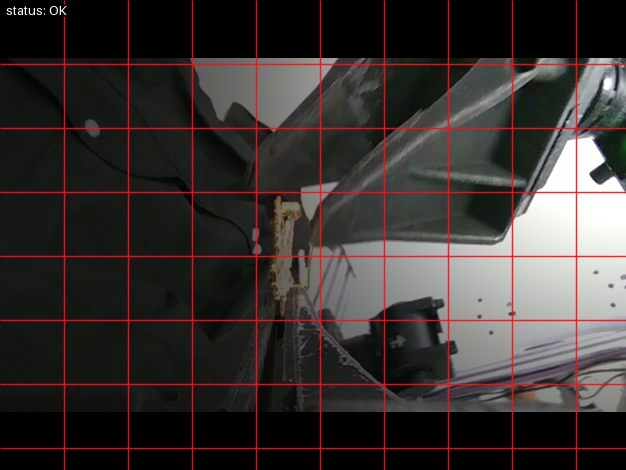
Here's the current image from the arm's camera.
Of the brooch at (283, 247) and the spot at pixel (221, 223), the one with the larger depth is the spot at pixel (221, 223).
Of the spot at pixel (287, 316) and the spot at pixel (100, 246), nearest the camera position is the spot at pixel (287, 316).
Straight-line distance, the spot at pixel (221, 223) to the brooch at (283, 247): 256mm.
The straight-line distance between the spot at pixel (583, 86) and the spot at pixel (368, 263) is 680mm.
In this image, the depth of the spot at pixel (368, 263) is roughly 828mm.
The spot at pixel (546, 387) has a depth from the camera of 817mm.
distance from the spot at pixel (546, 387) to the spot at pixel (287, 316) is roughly 833mm
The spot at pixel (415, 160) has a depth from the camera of 147mm.
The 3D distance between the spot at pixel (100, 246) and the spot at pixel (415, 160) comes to 214mm.
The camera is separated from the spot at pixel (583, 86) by 155mm.
